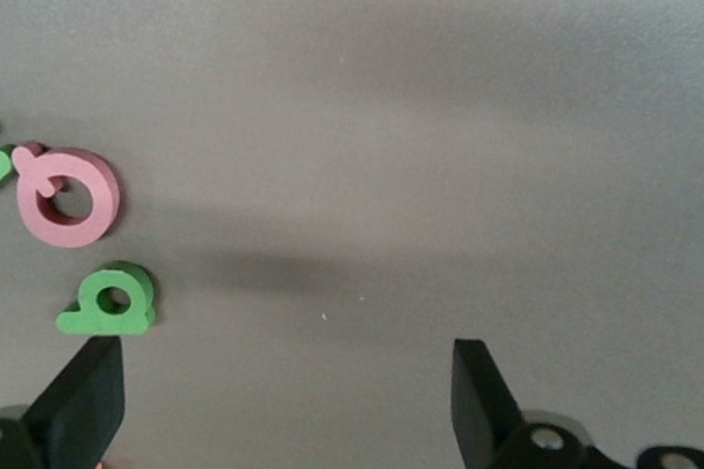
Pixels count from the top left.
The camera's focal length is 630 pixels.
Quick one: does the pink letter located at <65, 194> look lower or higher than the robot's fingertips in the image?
In the image, the pink letter located at <65, 194> appears higher than the robot's fingertips.

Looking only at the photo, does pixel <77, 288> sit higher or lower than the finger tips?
Pixel <77, 288> is higher in the photo.

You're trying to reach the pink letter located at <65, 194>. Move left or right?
Measured against the claw, the pink letter located at <65, 194> lies left.

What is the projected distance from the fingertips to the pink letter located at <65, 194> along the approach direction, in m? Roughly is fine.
The fingertips would draw level with the pink letter located at <65, 194> after a forward move of 0.05 metres.

